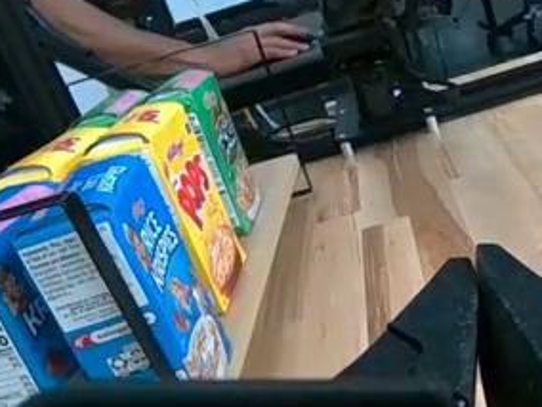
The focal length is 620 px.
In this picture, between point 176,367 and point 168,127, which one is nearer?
point 176,367

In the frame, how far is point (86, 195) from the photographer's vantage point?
28.7cm

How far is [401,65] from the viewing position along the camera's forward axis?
0.720m

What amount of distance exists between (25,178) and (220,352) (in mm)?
133

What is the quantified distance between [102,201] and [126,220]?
0.046 feet

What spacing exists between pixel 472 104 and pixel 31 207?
0.563 m

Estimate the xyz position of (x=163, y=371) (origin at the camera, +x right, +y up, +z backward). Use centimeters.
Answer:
(-4.5, -7.5, -30.0)

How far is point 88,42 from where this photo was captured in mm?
777

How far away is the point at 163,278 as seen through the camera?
30.8cm

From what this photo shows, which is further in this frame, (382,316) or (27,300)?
(382,316)

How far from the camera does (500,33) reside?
323.8 centimetres

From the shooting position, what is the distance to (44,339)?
0.310 meters

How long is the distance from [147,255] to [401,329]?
0.779 ft

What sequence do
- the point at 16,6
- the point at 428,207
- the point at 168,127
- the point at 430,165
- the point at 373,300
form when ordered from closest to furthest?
the point at 168,127 < the point at 373,300 < the point at 428,207 < the point at 430,165 < the point at 16,6

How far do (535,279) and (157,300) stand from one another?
0.232 m

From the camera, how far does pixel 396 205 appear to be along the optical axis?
57.2 cm

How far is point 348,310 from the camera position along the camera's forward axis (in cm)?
45.0

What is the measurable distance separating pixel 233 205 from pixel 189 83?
0.099 meters

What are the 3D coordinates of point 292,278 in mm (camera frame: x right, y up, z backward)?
(20, -61, -523)

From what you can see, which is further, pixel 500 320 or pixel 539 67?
pixel 539 67

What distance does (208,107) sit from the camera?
499mm

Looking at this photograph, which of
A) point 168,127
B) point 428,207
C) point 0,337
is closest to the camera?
point 0,337

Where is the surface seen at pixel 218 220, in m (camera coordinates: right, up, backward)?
(-0.033, -0.011, -0.441)
